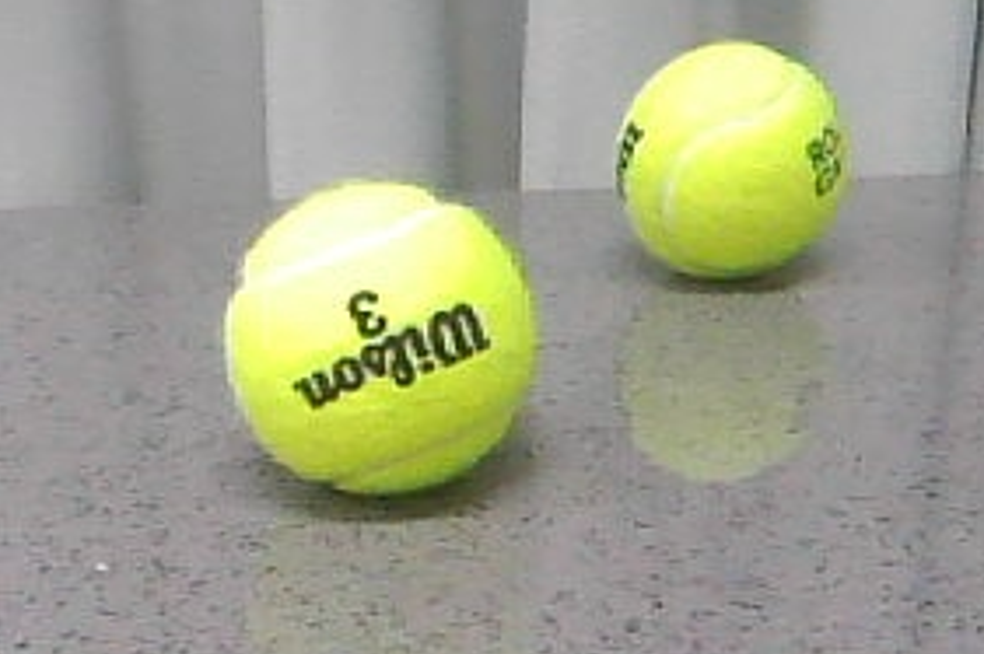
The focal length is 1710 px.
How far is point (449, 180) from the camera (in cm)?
66.6
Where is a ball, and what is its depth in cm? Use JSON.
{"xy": [383, 313], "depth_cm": 35.9}
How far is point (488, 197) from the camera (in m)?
0.654
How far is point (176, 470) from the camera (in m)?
0.416
